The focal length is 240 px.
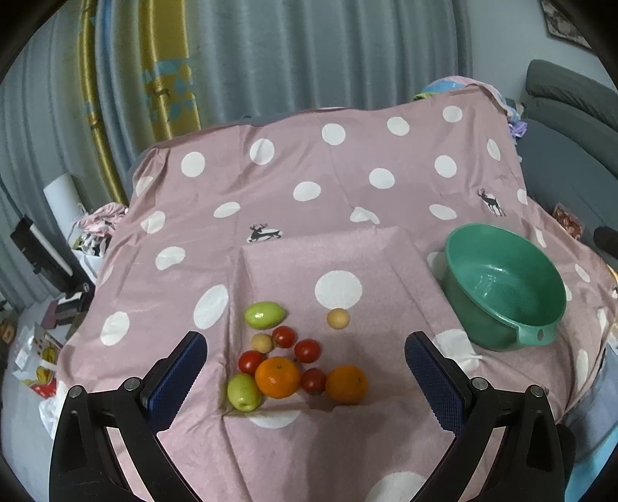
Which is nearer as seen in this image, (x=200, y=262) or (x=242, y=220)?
(x=200, y=262)

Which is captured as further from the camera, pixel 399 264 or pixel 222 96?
pixel 222 96

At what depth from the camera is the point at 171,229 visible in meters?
0.50

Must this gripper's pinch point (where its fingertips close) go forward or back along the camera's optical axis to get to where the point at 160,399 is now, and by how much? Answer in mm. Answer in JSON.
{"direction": "back", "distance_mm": 71}

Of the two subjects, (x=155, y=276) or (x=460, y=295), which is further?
(x=155, y=276)

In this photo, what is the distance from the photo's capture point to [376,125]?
58.2 cm

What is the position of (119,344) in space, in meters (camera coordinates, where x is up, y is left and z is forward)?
(-0.127, 0.294, 0.273)

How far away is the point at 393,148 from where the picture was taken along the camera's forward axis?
57.7 centimetres

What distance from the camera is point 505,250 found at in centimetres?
29.4

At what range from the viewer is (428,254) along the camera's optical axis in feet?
1.21

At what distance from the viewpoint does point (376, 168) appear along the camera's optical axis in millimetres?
580

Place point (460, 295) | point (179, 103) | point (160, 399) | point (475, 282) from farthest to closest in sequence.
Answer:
point (179, 103)
point (475, 282)
point (460, 295)
point (160, 399)

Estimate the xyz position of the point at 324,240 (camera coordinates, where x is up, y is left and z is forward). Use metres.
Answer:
(0.038, -0.028, 0.389)

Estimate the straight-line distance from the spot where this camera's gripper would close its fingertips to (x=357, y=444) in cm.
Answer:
14.0

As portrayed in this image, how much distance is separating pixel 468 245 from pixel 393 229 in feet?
0.43

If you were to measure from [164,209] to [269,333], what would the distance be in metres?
0.46

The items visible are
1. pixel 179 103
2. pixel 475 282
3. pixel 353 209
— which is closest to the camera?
pixel 475 282

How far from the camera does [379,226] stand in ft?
1.31

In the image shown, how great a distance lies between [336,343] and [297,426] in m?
0.12

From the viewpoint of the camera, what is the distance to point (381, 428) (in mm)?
173

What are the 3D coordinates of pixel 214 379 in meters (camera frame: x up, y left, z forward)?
(-0.124, 0.098, 0.219)

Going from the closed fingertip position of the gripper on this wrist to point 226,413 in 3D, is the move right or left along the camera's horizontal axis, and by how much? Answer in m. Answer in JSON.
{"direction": "left", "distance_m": 0.078}

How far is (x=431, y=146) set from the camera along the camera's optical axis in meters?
0.55

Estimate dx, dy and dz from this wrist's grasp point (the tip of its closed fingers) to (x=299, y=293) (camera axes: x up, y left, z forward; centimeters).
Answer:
(-0.8, 1.0, 21.0)

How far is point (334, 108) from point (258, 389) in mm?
696

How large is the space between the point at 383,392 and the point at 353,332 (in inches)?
3.43

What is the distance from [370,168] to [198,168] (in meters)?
0.46
